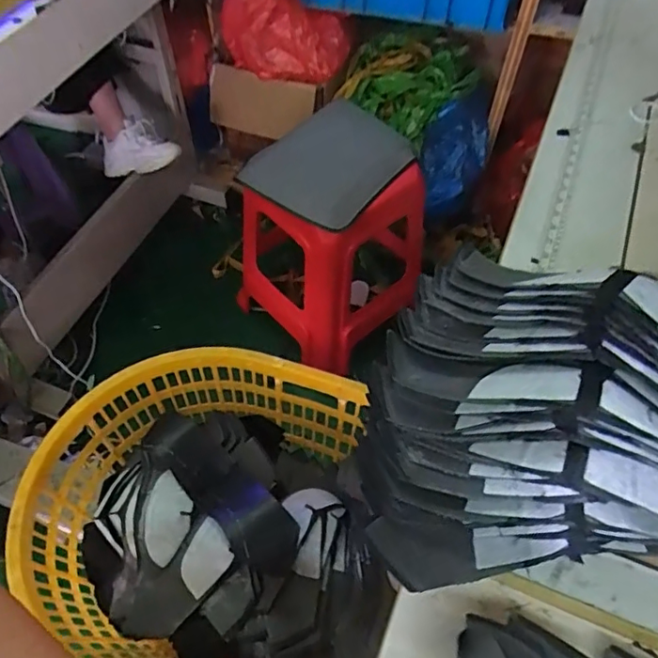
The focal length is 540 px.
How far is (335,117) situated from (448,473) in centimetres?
97.0

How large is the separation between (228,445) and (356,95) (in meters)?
1.068

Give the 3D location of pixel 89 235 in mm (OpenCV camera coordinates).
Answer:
(-655, -255, 1460)

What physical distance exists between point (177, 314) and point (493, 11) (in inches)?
44.84

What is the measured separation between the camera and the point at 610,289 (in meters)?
0.377

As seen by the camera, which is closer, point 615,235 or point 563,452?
point 563,452

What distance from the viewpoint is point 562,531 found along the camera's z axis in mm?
435

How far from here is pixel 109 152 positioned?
150.0 centimetres

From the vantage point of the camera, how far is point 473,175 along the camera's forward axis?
57.35 inches

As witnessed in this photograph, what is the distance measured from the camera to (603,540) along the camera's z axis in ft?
1.445

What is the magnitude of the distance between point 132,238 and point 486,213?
1045mm

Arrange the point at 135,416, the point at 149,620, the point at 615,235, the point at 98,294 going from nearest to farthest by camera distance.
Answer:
1. the point at 615,235
2. the point at 149,620
3. the point at 135,416
4. the point at 98,294

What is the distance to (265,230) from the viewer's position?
165.6cm

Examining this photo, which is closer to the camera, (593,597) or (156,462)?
(593,597)

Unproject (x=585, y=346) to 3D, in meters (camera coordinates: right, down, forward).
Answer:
(0.177, 0.012, 0.386)

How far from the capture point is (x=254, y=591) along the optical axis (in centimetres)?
71.8

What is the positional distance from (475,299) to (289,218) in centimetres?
76.1

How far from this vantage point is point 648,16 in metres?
0.914

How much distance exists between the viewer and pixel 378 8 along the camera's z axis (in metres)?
1.277

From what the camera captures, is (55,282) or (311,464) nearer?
(311,464)

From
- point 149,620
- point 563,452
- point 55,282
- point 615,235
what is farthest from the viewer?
point 55,282

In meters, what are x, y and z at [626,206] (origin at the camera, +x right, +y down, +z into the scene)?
(0.353, -0.145, 0.671)

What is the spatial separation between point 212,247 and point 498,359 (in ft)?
4.759
